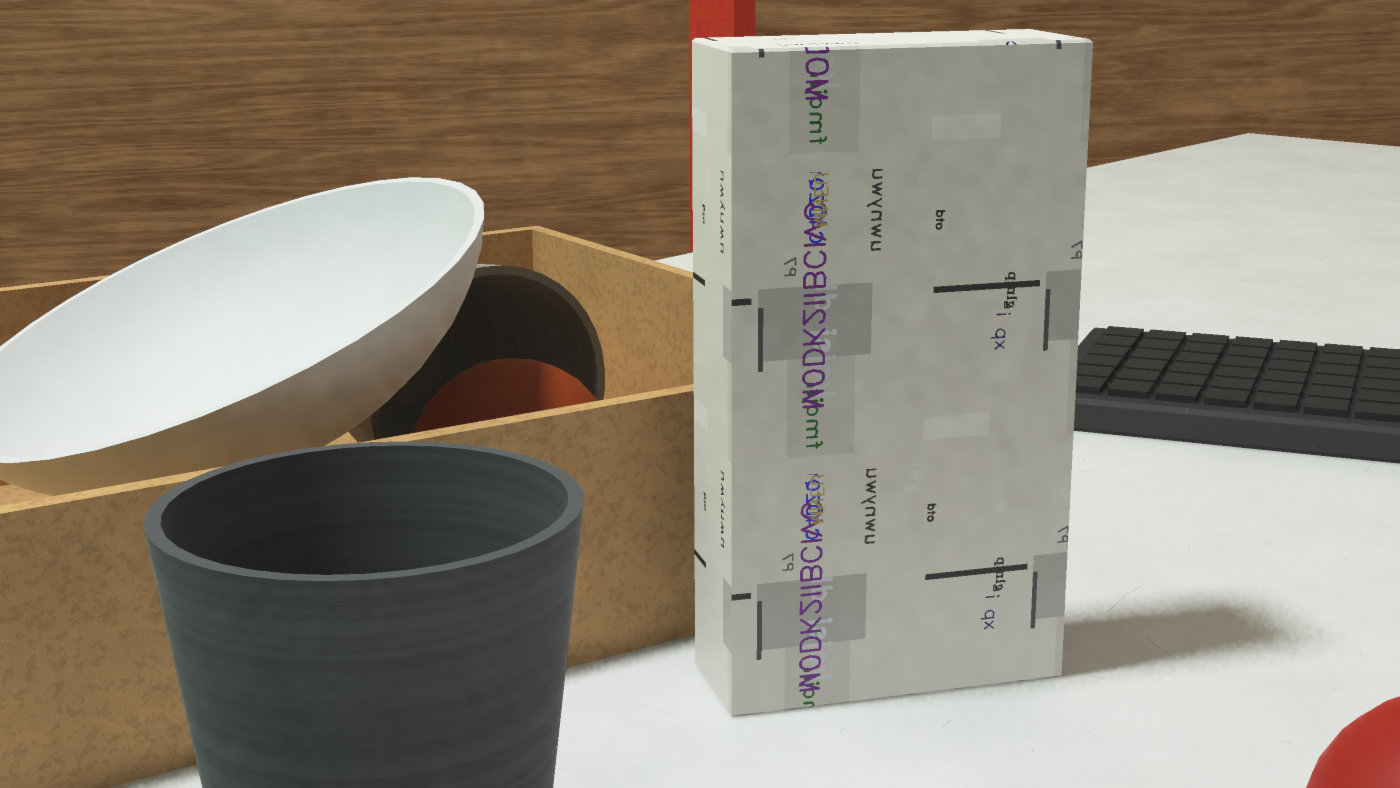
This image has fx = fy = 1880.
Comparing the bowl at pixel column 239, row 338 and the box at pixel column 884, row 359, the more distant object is the bowl.
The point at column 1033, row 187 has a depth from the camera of 486 mm.
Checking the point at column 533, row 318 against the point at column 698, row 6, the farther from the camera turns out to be the point at column 698, row 6.
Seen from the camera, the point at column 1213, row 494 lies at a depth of 683 mm.
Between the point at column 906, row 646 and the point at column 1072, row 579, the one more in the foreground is the point at column 906, row 646.
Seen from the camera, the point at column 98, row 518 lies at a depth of 449 mm.
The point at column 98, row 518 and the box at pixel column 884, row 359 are 199 mm apart.
